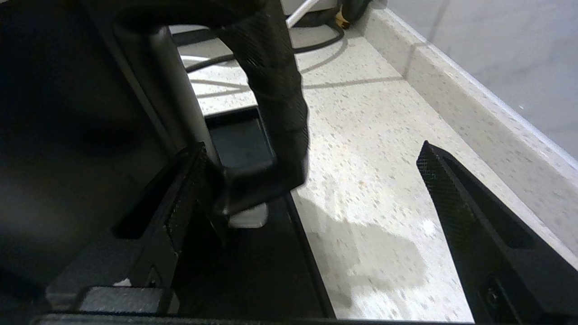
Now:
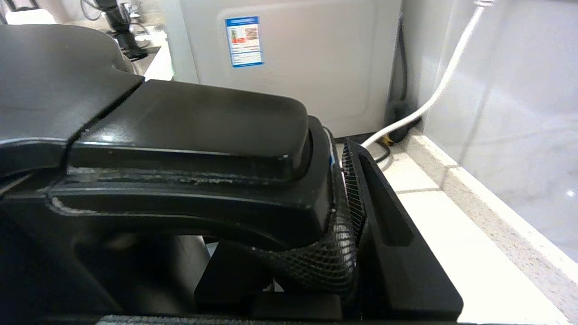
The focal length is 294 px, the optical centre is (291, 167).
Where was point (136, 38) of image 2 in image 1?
out of view
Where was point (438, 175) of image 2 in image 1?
[401, 60]
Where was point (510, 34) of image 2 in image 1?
out of view
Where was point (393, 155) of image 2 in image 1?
[347, 40]
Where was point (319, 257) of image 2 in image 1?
moved
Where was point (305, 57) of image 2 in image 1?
out of view
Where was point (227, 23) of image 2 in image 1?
out of view
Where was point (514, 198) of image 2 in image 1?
[497, 77]
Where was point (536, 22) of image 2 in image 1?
out of view
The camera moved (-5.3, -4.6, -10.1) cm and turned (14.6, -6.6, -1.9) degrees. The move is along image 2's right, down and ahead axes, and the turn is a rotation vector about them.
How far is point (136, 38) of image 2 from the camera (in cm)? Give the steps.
In image 1: out of view, so can't triangulate
Estimated depth ≈ 135.1 cm
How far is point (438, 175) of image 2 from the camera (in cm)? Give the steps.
In image 1: (401, 60)
Lens distortion: small
With the camera's turn undone = (401, 60) rotated by (-14.6, 6.6, 1.9) degrees = (436, 140)
Shift in y = 140 - 175 = -35 px
Pixels from centre = 140 - 167 = -27 px
Depth = (focal length · move down - pixels from centre · move ahead) / shift = (294 · (-4.6) - (-27) · (-10.1)) / (-35) = (-1352.4 - 272.7) / (-35) = -1625.1 / (-35) = 46.4 cm
